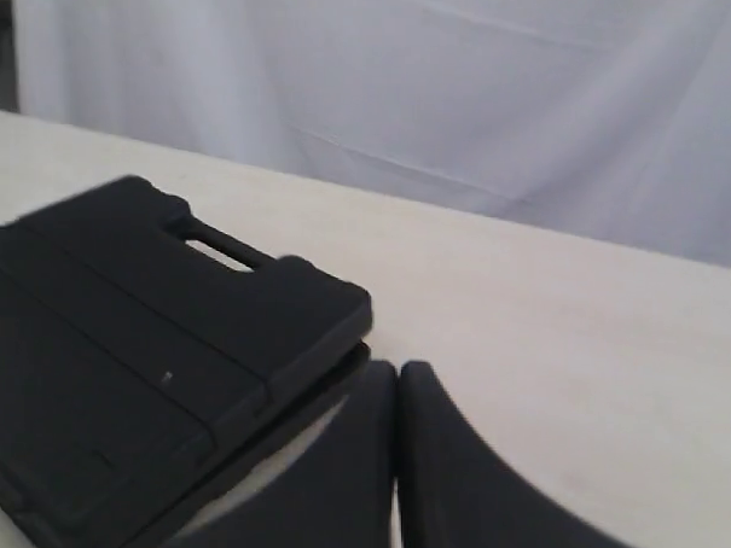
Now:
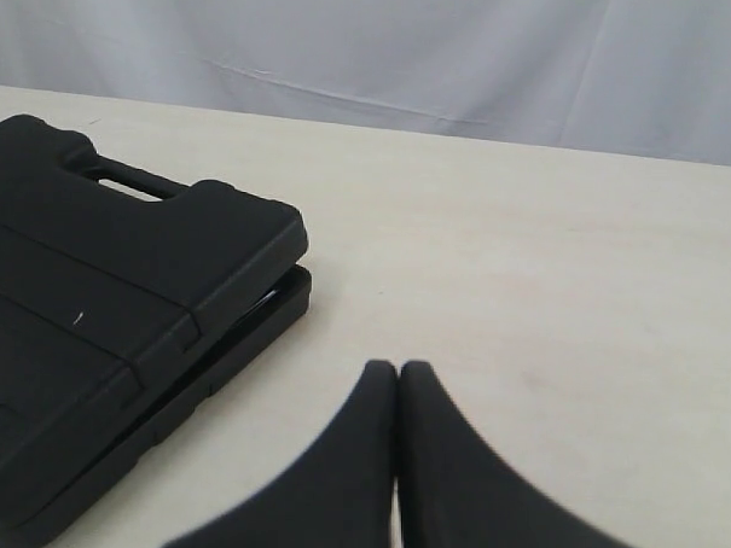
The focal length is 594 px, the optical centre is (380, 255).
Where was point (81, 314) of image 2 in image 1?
[169, 374]
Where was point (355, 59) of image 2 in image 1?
[425, 136]
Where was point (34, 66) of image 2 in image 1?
[133, 117]
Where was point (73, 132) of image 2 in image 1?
[175, 197]
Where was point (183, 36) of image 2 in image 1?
[269, 102]
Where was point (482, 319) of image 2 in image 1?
[529, 412]
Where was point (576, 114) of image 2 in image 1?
[637, 207]
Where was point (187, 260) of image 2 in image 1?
[265, 331]
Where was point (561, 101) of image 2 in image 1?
[622, 194]
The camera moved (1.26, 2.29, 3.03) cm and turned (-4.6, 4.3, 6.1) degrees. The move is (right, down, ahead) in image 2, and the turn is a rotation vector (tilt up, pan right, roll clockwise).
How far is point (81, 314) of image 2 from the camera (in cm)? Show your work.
In image 1: (169, 374)
Lens distortion: small
With the camera's turn undone = (169, 374) rotated by (4.6, -4.3, -6.1) degrees = (133, 352)
Parallax in x = 133 - 81 = 52 px
Pixels from centre = 133 - 380 = -247 px
Depth = (focal length · move right - pixels from centre · move ahead) / parallax = (594 · 1.26 - (-247) · 3.03) / 52 = (748.44 - (-748.41)) / 52 = 1496.85 / 52 = 28.8 cm
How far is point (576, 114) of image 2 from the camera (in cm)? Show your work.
In image 1: (637, 207)
Lens distortion: small
With the camera's turn undone = (637, 207) rotated by (4.6, -4.3, -6.1) degrees = (579, 136)
Parallax in y = 136 - 114 = 22 px
Pixels from centre = 136 - 255 = -119 px
Depth = (focal length · move down - pixels from centre · move ahead) / parallax = (594 · 2.29 - (-119) · 3.03) / 22 = (1360.26 - (-360.57)) / 22 = 1720.83 / 22 = 78.2 cm
